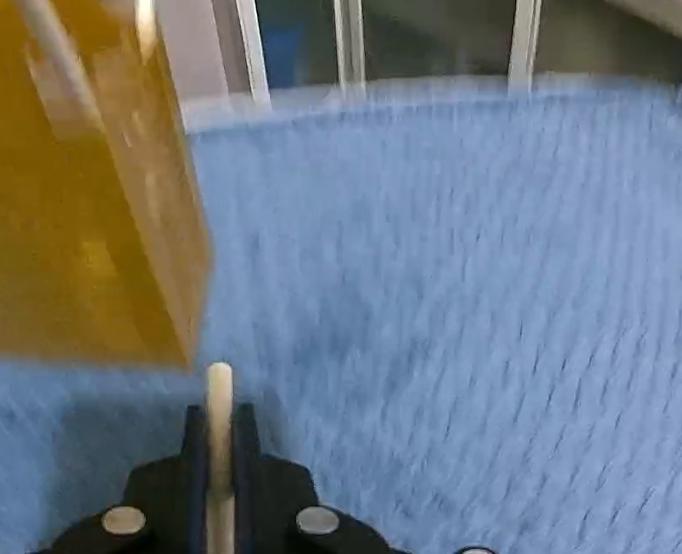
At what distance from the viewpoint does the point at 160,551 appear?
2.76 inches

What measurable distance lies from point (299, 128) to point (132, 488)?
28.6 centimetres

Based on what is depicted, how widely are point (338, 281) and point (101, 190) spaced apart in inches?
5.28

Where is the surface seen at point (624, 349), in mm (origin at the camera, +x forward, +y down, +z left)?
(227, 33, -141)

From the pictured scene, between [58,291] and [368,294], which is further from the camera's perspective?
[368,294]

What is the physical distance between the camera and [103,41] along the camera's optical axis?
171 mm

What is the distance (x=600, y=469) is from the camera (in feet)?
0.623

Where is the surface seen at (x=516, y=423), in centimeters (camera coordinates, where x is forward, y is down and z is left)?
(20.5, 5.9, -7.6)

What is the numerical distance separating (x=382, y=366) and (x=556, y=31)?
0.903 metres

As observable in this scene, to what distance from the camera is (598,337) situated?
0.232m

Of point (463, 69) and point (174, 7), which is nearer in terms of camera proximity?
point (174, 7)

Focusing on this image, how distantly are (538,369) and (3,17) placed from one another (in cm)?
26.9

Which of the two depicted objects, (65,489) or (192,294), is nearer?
(65,489)

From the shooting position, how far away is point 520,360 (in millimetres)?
224

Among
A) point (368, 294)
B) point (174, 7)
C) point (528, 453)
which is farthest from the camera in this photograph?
point (174, 7)

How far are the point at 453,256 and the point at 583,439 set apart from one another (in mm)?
111

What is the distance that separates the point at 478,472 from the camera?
19.1cm

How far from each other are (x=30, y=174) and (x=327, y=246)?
6.27 inches

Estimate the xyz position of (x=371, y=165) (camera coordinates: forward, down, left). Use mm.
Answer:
(309, -66, -20)

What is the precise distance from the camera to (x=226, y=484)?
0.112 meters

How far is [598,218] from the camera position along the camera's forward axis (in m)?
0.284

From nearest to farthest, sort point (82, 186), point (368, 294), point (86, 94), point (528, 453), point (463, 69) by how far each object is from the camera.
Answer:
point (86, 94)
point (82, 186)
point (528, 453)
point (368, 294)
point (463, 69)

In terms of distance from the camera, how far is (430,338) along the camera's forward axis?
23.1 centimetres
